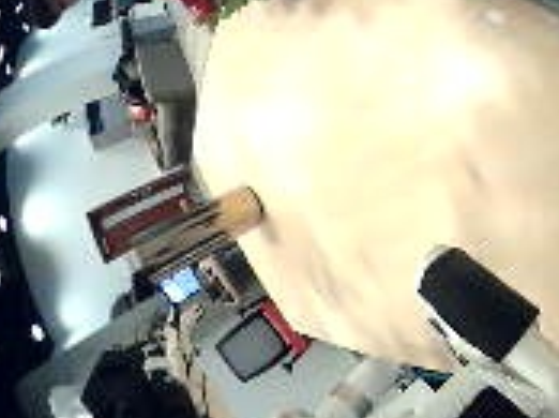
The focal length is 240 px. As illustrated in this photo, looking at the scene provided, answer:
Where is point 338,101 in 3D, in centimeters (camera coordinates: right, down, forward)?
(6.3, -12.4, 26.0)

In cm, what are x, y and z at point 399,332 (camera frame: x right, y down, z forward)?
(18.6, 20.9, 34.0)

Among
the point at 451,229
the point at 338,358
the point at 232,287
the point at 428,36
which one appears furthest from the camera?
the point at 338,358

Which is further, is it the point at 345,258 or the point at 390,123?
the point at 345,258

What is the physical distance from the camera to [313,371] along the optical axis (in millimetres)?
2099

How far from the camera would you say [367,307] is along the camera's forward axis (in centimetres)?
38.5

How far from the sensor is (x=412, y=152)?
0.21 metres

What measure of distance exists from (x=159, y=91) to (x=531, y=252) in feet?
10.02

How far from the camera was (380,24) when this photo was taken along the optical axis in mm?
177

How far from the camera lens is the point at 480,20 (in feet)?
0.35

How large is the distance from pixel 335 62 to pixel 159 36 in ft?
12.03

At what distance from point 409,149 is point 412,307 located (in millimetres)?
224

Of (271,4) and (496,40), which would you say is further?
(271,4)

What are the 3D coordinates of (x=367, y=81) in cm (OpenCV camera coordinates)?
(8.2, -13.0, 21.7)

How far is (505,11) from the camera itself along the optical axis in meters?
0.09

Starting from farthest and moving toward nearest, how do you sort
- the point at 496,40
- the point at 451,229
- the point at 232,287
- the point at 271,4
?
the point at 232,287
the point at 271,4
the point at 451,229
the point at 496,40

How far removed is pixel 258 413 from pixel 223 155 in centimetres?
226.9

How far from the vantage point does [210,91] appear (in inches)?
22.20

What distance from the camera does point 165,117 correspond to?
286.3 centimetres

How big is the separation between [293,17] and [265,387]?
262.7cm

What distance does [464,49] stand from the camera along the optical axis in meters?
0.13

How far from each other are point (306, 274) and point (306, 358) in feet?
7.16

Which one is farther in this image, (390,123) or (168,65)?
(168,65)
